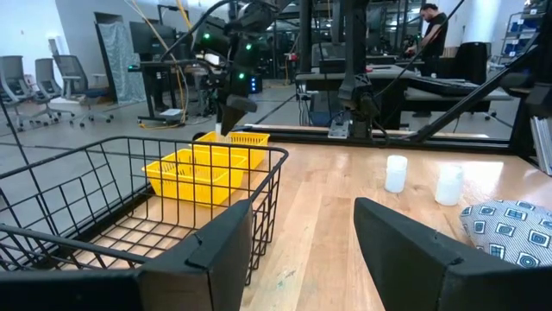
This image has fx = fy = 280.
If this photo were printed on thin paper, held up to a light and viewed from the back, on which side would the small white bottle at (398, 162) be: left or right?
left
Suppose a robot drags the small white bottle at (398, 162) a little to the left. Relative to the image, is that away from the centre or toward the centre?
toward the centre
